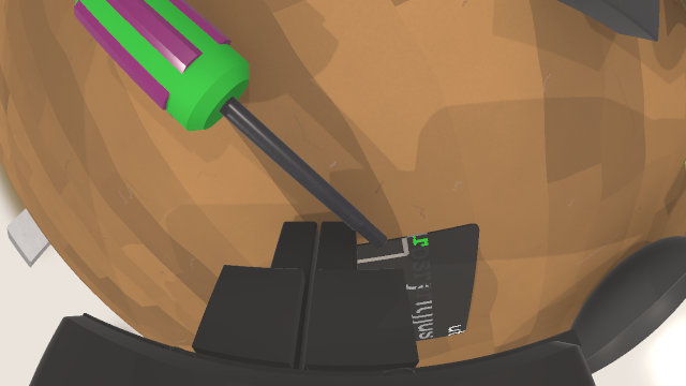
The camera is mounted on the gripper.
From the camera, how far is the screwdriver near (199, 82), in centimeters? Answer in a sentence.
The camera is separated from the screwdriver near (199, 82) by 4.5 centimeters.
How far does the camera sit from the card near (432, 276), in centimeters? Answer in a sentence.
The z-distance from the camera to the card near (432, 276) is 10.0 centimeters.
Of the bowl near (612, 296) and the point at (142, 293), which has the smaller depth? Answer in a sentence.
Measured from the camera, the closer of the bowl near (612, 296) and the point at (142, 293) is the bowl near (612, 296).
Range to the point at (102, 119), in centimeters? Answer in a sentence.
Relative to the camera, the point at (102, 119) sits at a depth of 7.2 centimeters.
In this picture, how far from the camera is the point at (89, 194), in centimeters? Answer in a sentence.
The range from the camera to the point at (89, 194) is 9.5 centimeters.
Depth estimate for the point at (103, 117), please. Answer in centimeters. Answer in a sentence.
The point at (103, 117) sits 7.2 centimeters from the camera.
How far is the point at (154, 277) beyond the point at (113, 130) as seen from the camera, in centimeters? Answer in a sentence.
Behind the point at (113, 130), at a greater camera distance, sits the point at (154, 277), by 5.1 centimeters.
So how far away from us is the point at (100, 104) in this picture, in centimeters? Answer in a sentence.
Looking through the camera, the point at (100, 104) is about 6.9 centimeters away.
